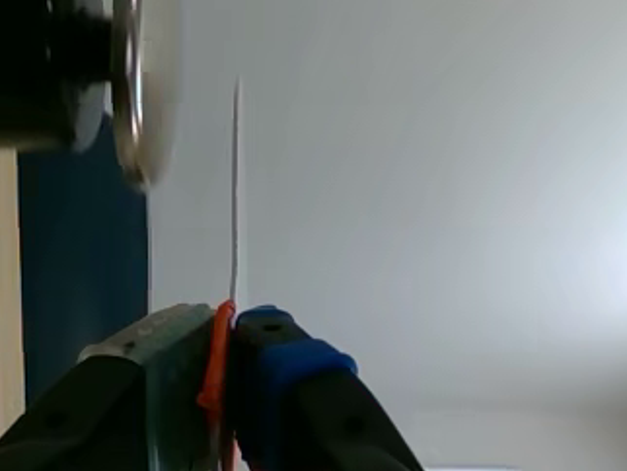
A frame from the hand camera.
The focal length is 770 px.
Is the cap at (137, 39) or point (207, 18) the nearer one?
The closer one is the cap at (137, 39).
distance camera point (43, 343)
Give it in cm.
Estimated at 56.7cm.
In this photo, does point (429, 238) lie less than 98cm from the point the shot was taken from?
no
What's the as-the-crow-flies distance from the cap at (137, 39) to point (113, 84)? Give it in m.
Best guess: 0.007m.
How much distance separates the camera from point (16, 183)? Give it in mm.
Looks like 545mm.
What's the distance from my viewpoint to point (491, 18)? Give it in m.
Looks like 1.207m.
